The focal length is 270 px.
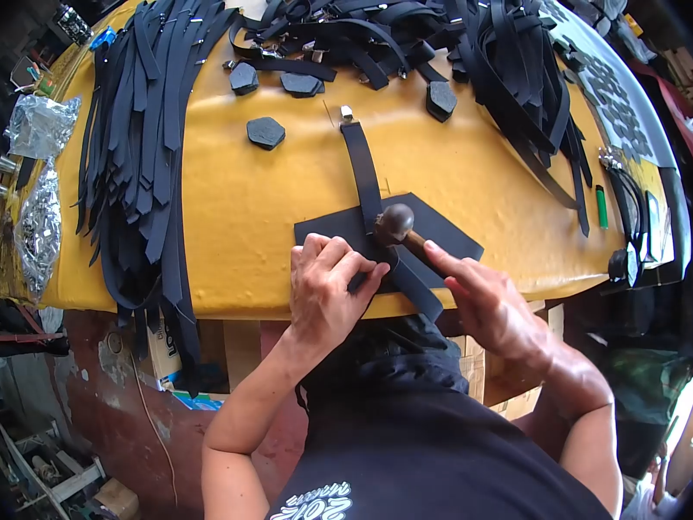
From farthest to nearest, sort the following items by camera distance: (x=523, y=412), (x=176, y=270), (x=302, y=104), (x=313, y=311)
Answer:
(x=523, y=412) → (x=302, y=104) → (x=176, y=270) → (x=313, y=311)

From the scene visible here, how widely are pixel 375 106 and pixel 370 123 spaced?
0.102 feet

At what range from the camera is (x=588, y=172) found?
304 millimetres

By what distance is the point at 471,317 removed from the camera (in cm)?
22.5

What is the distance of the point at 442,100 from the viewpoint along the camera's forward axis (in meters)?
0.30

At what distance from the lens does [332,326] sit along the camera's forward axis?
9.89 inches

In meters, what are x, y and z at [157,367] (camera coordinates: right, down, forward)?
(-0.736, 0.416, 0.787)

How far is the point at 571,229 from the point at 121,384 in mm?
1902

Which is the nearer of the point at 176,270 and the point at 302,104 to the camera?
the point at 176,270

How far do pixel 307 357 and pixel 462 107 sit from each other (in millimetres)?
387

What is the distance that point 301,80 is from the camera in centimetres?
29.9

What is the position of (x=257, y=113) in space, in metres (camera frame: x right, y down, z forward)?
(-0.120, -0.199, 0.308)

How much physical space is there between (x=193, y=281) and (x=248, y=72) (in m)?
0.30

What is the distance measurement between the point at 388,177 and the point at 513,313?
0.682 ft

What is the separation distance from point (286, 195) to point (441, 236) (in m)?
0.19

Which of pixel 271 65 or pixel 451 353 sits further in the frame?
pixel 451 353

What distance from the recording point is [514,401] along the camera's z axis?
81.0 cm

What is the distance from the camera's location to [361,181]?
0.977ft

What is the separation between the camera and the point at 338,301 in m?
0.24

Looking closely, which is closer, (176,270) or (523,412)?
(176,270)

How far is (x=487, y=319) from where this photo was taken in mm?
208

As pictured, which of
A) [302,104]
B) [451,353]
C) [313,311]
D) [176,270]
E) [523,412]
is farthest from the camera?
[523,412]

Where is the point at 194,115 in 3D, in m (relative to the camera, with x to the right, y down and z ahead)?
(-0.224, -0.215, 0.305)
